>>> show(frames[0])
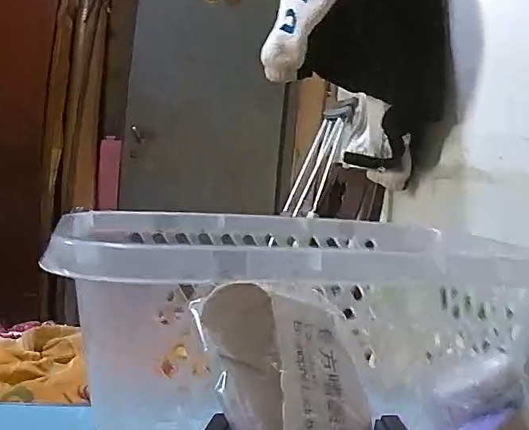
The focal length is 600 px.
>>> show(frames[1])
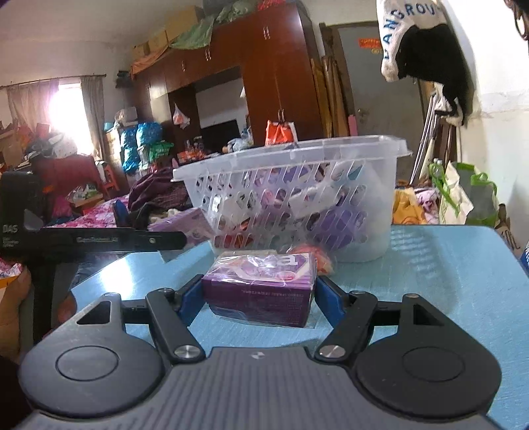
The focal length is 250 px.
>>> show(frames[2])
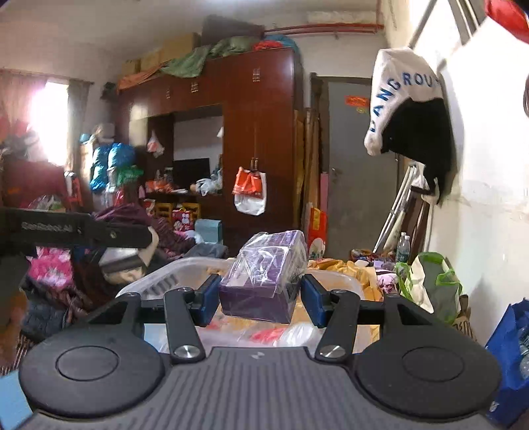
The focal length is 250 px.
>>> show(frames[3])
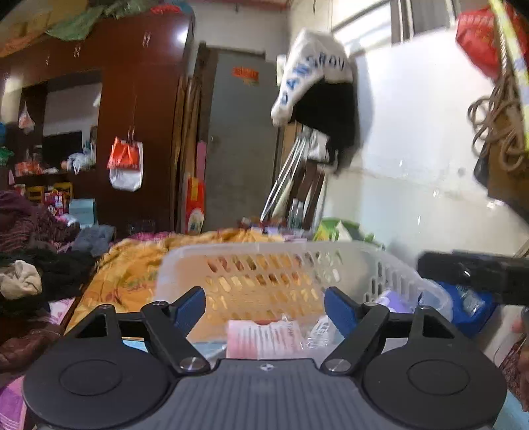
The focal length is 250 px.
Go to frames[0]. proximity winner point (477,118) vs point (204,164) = point (477,118)
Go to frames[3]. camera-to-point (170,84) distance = 1.78 metres
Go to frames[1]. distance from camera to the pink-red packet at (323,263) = 0.23 metres
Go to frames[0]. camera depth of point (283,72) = 1.30 metres
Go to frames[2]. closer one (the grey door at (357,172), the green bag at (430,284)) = the green bag
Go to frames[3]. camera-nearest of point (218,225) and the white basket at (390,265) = the white basket at (390,265)
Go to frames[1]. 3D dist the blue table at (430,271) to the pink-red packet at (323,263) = 0.12 metres
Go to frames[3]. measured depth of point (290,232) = 1.36 metres
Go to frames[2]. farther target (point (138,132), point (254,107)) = point (138,132)
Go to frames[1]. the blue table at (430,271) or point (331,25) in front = the blue table at (430,271)
